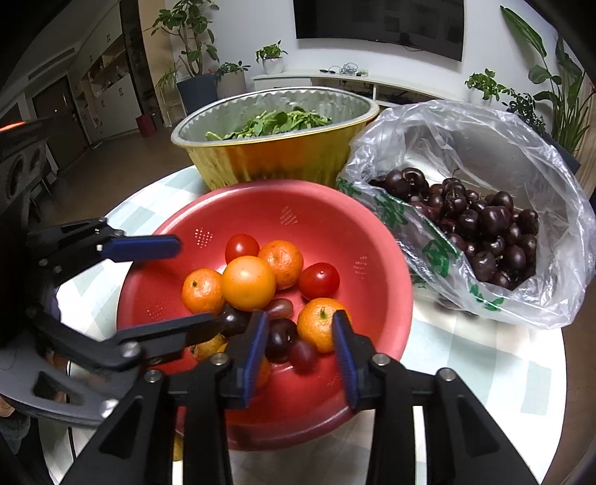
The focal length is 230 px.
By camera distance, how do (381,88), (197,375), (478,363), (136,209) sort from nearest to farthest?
(197,375) → (478,363) → (136,209) → (381,88)

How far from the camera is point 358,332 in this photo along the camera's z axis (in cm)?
13.6

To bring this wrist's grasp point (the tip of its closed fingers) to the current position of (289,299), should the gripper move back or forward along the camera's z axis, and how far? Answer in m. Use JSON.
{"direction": "forward", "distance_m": 0.054}

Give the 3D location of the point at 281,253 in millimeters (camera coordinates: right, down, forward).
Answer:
(-14, -4, 174)

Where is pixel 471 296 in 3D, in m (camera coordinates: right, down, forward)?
(0.109, 0.024, 0.113)

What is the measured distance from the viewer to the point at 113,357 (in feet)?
0.200

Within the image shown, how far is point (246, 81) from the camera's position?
5.434 ft

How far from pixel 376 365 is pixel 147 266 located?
0.168 meters

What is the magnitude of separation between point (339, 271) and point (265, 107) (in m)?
0.304

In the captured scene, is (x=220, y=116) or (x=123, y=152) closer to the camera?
(x=220, y=116)

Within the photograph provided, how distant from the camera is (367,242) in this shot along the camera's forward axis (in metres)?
0.152

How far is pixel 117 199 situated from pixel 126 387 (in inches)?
71.89

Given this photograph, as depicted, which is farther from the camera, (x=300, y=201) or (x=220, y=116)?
(x=220, y=116)

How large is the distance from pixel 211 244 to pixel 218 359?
140 millimetres

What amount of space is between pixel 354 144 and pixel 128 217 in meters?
0.330

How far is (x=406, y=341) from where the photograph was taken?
0.101 m

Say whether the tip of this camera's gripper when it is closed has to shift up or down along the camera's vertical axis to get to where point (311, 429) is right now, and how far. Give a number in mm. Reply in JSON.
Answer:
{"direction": "down", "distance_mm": 38}

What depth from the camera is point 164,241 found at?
5.55 inches

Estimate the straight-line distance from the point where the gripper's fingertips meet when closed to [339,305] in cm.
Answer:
3.2

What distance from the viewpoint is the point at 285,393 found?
0.127m

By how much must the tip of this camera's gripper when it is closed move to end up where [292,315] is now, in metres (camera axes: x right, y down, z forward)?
(-0.006, 0.008, 0.045)

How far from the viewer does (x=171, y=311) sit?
160 mm

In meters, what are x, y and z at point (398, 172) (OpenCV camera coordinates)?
(0.104, -0.090, 0.209)

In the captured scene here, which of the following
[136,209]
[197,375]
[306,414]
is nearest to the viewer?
[197,375]

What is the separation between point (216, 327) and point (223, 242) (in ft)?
0.360

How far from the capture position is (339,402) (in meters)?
0.088

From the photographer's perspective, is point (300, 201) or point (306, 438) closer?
point (306, 438)
